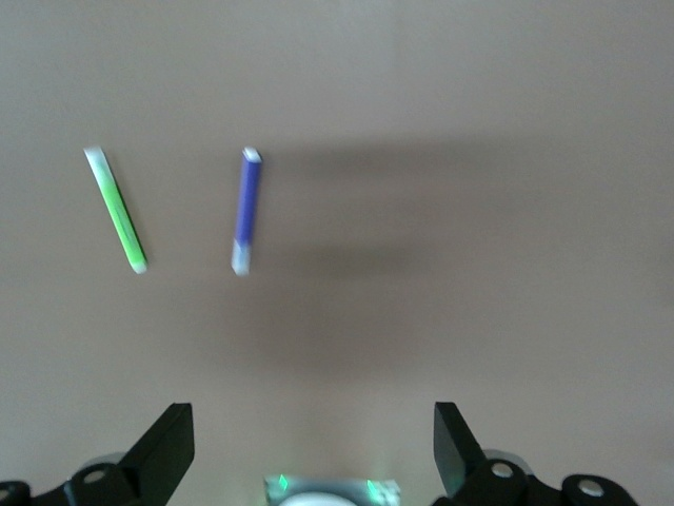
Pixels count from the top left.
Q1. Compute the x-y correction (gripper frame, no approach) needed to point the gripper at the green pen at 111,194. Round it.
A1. 9 inches left / 4 inches up

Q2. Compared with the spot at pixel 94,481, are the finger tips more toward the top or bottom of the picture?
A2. top

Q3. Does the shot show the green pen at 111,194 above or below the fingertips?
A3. above

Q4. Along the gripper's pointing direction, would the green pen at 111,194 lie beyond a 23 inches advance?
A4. no

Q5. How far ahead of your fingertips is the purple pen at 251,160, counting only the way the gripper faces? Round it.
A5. around 10 inches

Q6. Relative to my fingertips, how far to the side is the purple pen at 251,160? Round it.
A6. 3 inches left

